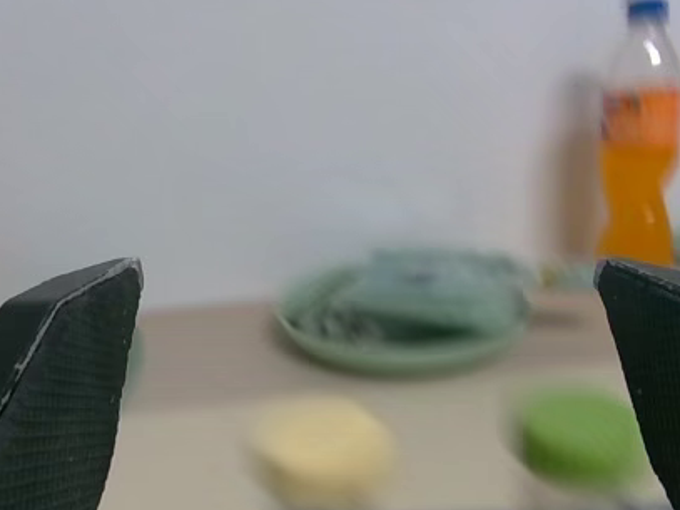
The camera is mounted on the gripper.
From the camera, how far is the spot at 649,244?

It's about 55.8 centimeters away.

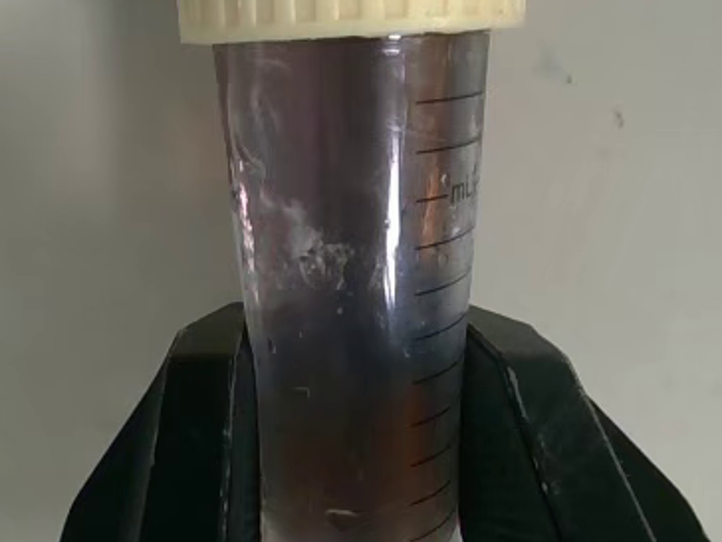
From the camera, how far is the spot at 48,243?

It's about 10.4 centimeters away.

